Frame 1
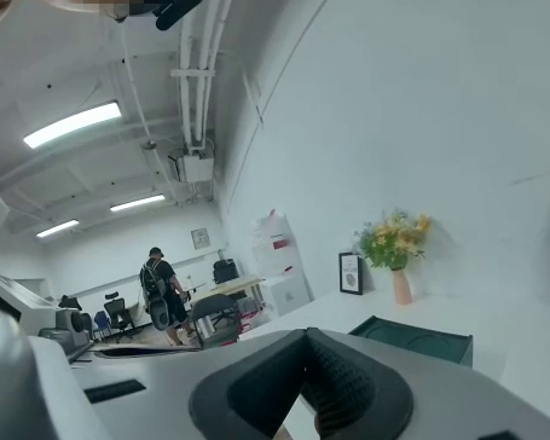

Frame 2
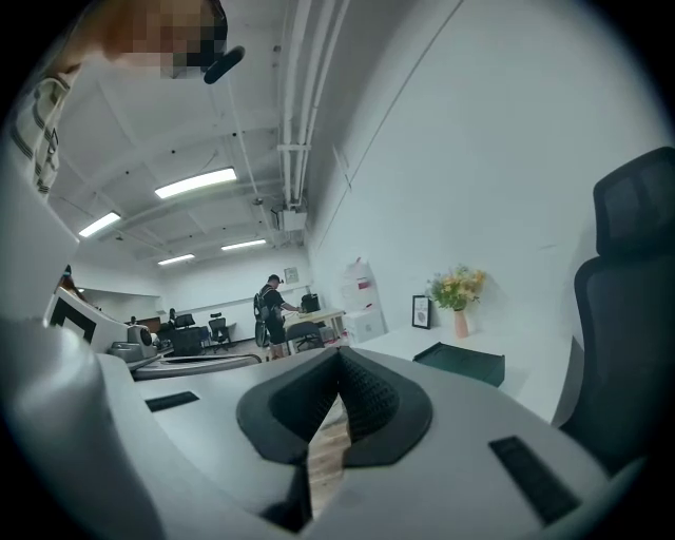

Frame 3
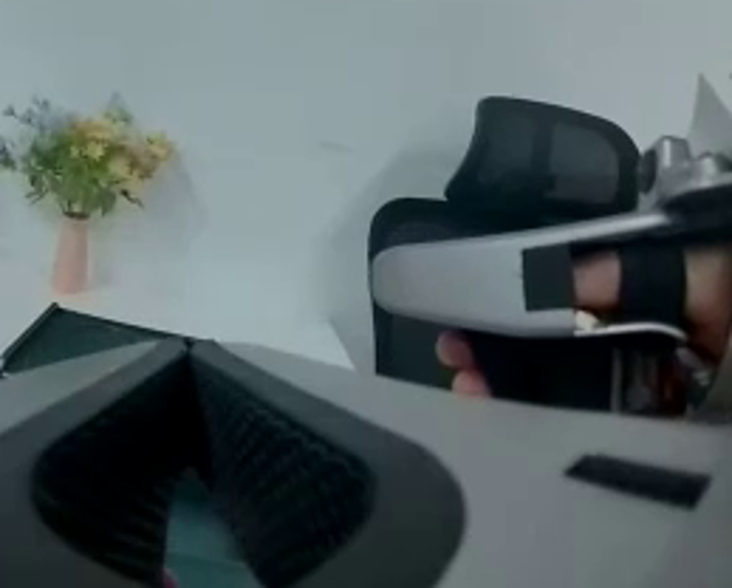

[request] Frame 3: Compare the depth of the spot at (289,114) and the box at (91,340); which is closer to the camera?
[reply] box at (91,340)
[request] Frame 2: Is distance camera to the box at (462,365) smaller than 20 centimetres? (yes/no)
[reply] No.
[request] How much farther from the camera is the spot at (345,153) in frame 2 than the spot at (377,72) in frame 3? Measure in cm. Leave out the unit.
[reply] 81.6
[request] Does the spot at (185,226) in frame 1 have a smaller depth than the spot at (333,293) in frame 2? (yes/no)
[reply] No.
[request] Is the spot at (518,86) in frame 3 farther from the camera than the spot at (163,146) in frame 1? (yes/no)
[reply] No.
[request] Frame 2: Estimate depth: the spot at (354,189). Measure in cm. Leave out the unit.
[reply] 151.7
